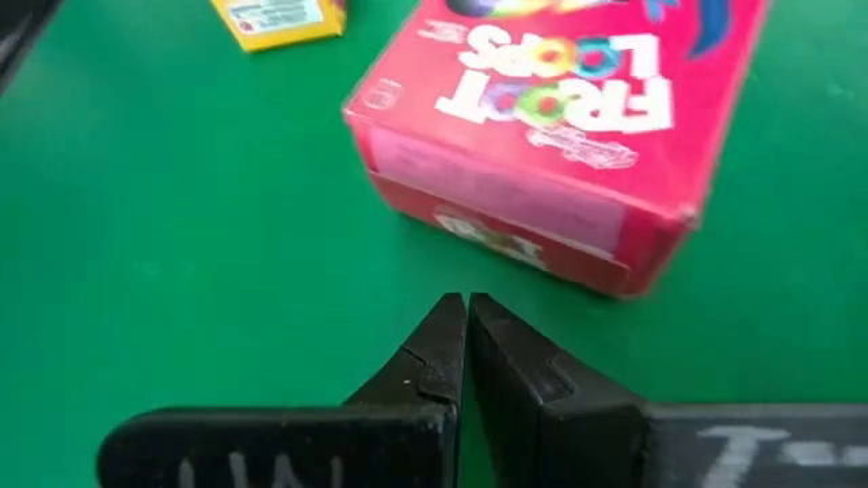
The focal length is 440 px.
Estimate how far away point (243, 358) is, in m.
0.12
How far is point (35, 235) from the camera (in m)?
0.16
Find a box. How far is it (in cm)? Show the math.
Position in the image: (537, 109)
Edge pixels: (384, 51), (716, 157)
Span in pixels = √((716 - 384)² + (157 - 51)²) = 349 px
True span ≈ 7.2 cm
Distance from the camera = focal length · true span / span in pixels = 440 · 7.2 / 349 = 9.1 cm
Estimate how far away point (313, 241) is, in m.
0.13
